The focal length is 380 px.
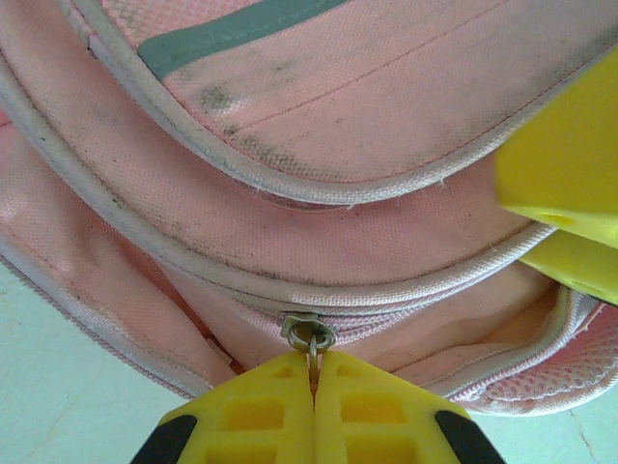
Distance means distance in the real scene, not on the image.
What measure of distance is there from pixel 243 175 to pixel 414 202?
4.3cm

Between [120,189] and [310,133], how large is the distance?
4.6cm

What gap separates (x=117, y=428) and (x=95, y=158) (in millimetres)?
114

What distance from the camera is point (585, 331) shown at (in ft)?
0.38

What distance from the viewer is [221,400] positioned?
0.224 ft

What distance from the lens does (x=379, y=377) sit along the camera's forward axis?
0.08 metres

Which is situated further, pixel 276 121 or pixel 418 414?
pixel 276 121

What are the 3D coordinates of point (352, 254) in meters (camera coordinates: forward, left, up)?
(0.095, -0.011, -0.006)

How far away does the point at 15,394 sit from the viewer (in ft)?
0.46

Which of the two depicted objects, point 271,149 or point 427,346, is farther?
point 427,346

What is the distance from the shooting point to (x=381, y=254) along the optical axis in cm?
9.5

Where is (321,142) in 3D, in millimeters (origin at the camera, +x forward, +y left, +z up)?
(89, -3, 20)

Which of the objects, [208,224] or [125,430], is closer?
[208,224]

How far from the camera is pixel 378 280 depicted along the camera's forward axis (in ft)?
0.30

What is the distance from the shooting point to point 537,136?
0.231 feet

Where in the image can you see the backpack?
(338, 97)

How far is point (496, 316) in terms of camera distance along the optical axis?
0.12 m

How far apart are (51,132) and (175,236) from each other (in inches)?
1.43
